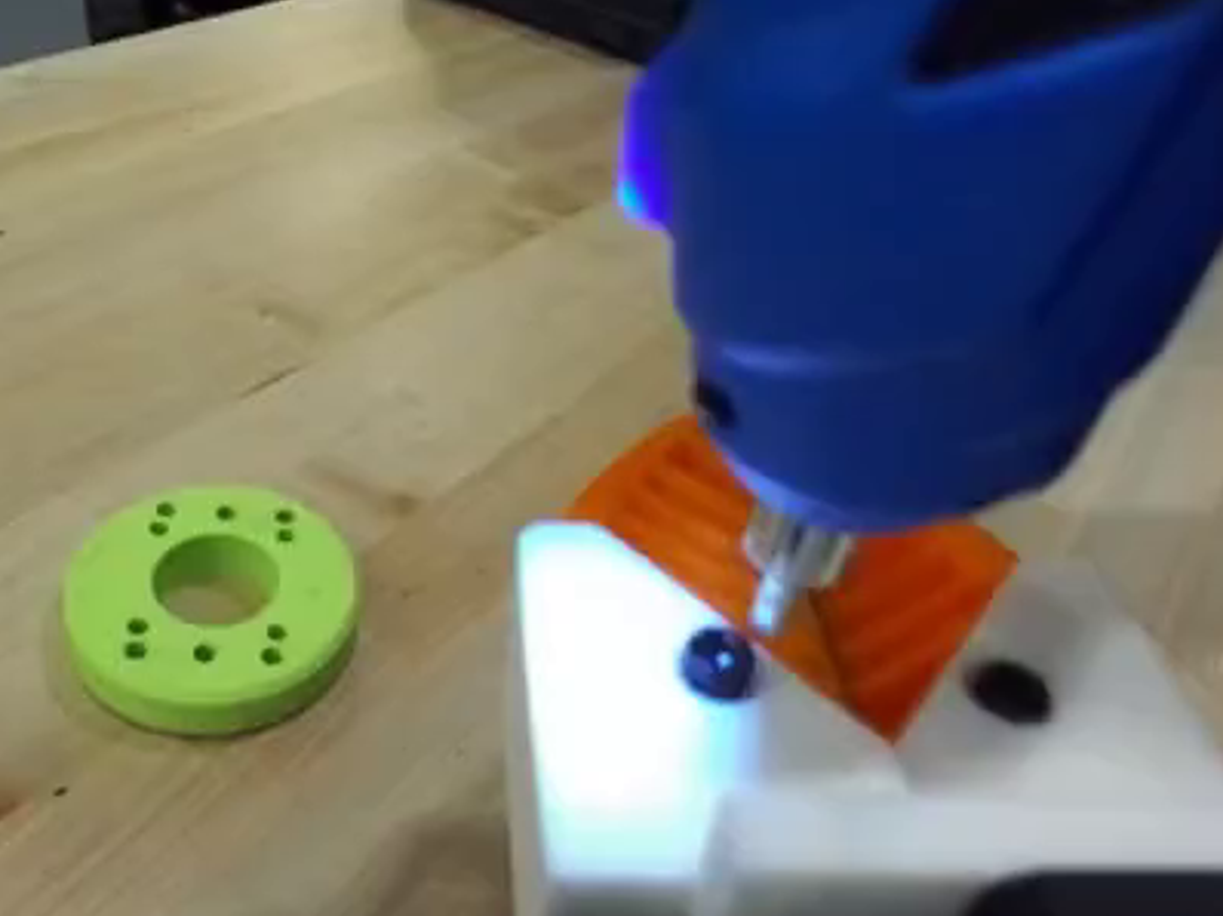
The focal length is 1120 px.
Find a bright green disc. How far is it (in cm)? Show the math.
Position in the image: (192, 677)
Endpoints: (62, 610), (357, 610)
Apparent span = 357 - 62 = 295 px
True span ≈ 8.6 cm
Distance = focal length * true span / apparent span = 1120 * 8.6 / 295 = 32.7 cm
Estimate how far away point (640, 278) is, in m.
0.561
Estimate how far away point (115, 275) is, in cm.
50.0
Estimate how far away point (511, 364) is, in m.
0.488
